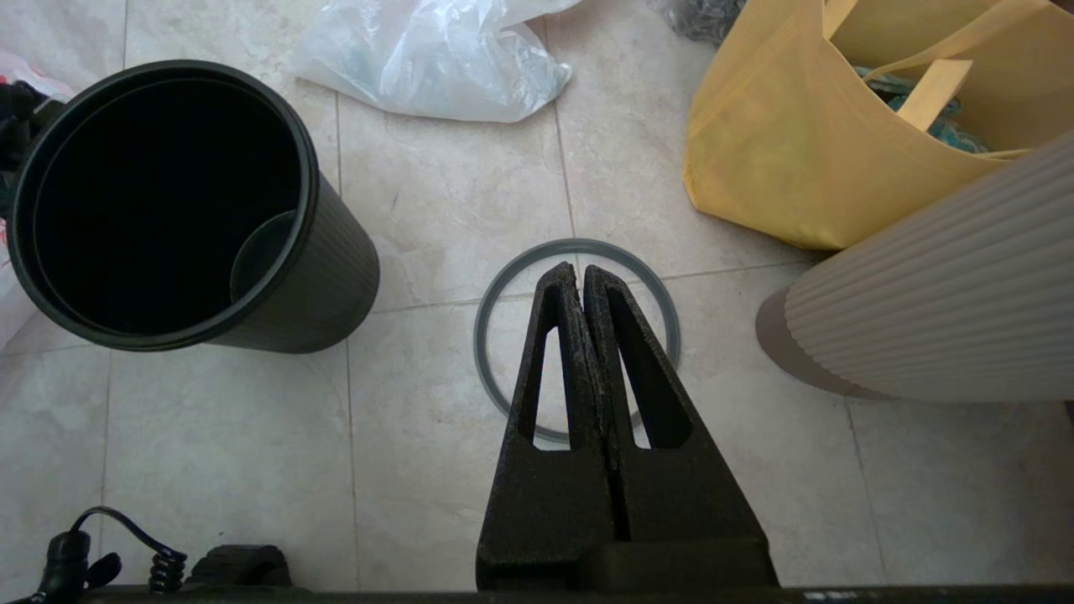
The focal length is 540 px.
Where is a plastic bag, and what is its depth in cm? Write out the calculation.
Position in the image: (426, 57)
Edge pixels: (291, 61), (554, 61)
Span in pixels = 554 - 291 = 263 px
True span ≈ 34.8 cm
Depth = focal length · true span / span in pixels = 540 · 34.8 / 263 = 71.5 cm
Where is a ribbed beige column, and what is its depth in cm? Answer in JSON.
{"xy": [930, 315], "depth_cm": 40.0}
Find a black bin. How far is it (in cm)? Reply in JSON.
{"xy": [188, 240], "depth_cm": 62.3}
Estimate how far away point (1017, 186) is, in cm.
31.8
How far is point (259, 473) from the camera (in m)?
0.648
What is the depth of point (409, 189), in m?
0.722
